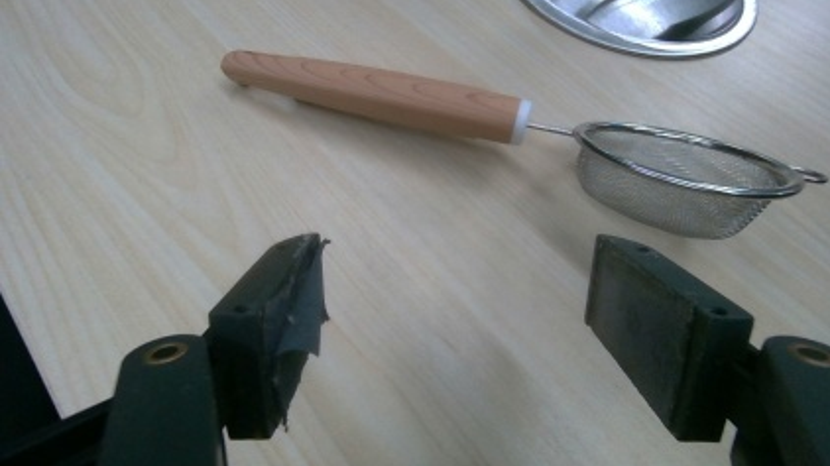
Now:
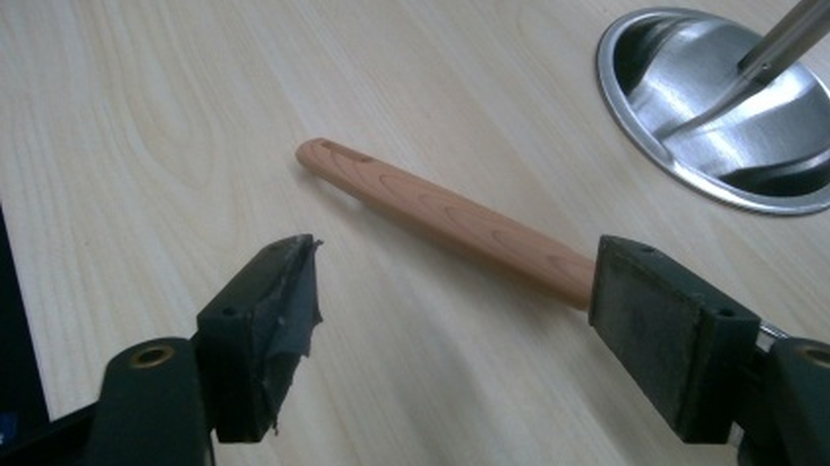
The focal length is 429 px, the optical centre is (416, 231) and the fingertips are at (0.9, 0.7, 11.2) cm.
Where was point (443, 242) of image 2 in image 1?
[371, 109]
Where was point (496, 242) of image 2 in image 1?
[417, 94]
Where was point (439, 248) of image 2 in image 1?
[369, 121]
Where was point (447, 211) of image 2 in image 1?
[367, 78]
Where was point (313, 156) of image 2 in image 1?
[237, 63]
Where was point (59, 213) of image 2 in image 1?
out of view
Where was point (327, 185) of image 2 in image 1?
[258, 93]
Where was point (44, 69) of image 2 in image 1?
out of view
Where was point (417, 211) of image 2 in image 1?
[341, 84]
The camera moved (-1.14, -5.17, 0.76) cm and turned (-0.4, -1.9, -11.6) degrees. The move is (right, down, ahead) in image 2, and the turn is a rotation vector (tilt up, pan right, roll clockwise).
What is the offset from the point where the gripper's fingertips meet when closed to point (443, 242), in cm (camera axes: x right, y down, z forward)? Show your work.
In image 1: (371, 109)
Lens distortion: small
Without the rotation = (371, 109) rotated by (0.4, 1.9, 11.6) degrees = (411, 101)
Disparity in y = 101 - 242 = -141 px
Pixels from centre = 101 - 231 = -130 px
Depth = (focal length * move down - pixels from centre * move ahead) / disparity = (429 * (-5.17) - (-130) * 0.76) / (-141) = (-2217.93 - (-98.8)) / (-141) = -2119.13 / (-141) = 15.0 cm
Right of the camera = (x - centre x) * depth / focal length = (443 - 416) * 15.0 / 429 = 0.9 cm
Down from the camera = (y - centre y) * depth / focal length = (242 - 231) * 15.0 / 429 = 0.4 cm
From the fingertips = (right, down, depth) - fingertips = (0.9, 0.4, 15.0) - (0.9, 0.7, 11.2) = (0.0, -0.3, 3.8) cm
Between the fingers? no
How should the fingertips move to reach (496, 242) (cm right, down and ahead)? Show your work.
In image 1: (417, 94)
Lens distortion: small
Without the rotation = (417, 94) rotated by (0.4, 1.9, 11.6) degrees = (459, 95)
Disparity in y = 95 - 242 = -147 px
Pixels from centre = 95 - 231 = -136 px
Depth = (focal length * move down - pixels from centre * move ahead) / disparity = (429 * (-5.17) - (-136) * 0.76) / (-147) = (-2217.93 - (-103.36)) / (-147) = -2114.57 / (-147) = 14.4 cm
Right of the camera = (x - centre x) * depth / focal length = (496 - 416) * 14.4 / 429 = 2.7 cm
Down from the camera = (y - centre y) * depth / focal length = (242 - 231) * 14.4 / 429 = 0.4 cm
From the fingertips = (right, down, depth) - fingertips = (2.7, 0.4, 14.4) - (0.9, 0.7, 11.2) = (1.8, -0.3, 3.2) cm
Between the fingers? no
